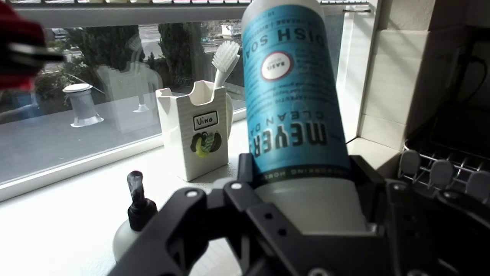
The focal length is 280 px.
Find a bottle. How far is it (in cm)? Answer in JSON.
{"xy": [303, 182], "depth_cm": 13.1}
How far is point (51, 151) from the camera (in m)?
0.616
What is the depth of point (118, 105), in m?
0.746
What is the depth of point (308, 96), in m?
0.148
